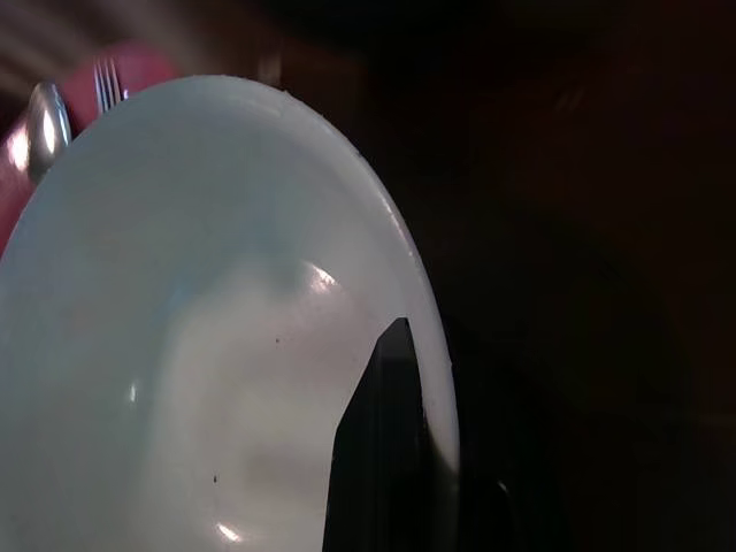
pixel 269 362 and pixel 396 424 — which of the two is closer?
pixel 396 424

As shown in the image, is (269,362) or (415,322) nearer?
(415,322)

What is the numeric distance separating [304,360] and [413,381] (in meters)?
0.06

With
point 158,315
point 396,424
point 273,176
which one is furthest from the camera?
point 158,315

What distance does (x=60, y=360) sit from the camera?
0.15 m

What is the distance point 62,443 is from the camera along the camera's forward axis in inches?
5.75

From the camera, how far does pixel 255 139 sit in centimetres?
10.3

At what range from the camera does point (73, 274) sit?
0.479 feet

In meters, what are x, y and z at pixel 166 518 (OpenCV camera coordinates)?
(-0.062, 0.077, 0.142)

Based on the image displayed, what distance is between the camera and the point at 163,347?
0.507 ft

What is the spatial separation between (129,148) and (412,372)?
0.10 m

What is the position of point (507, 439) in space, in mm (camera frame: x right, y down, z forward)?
(21, 25, 68)

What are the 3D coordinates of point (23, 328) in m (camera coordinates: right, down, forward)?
(-0.107, 0.019, 0.144)

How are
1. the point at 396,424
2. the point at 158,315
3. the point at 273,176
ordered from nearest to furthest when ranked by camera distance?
the point at 396,424, the point at 273,176, the point at 158,315

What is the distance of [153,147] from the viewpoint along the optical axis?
12.2 cm

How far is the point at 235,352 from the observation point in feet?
0.46

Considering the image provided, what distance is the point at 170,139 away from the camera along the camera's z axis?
11.8 cm

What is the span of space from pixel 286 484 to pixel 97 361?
0.258ft

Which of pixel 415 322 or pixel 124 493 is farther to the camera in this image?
pixel 124 493

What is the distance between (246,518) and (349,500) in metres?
0.09

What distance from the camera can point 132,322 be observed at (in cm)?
15.5

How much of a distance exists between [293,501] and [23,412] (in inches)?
3.54

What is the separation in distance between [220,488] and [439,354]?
104 millimetres
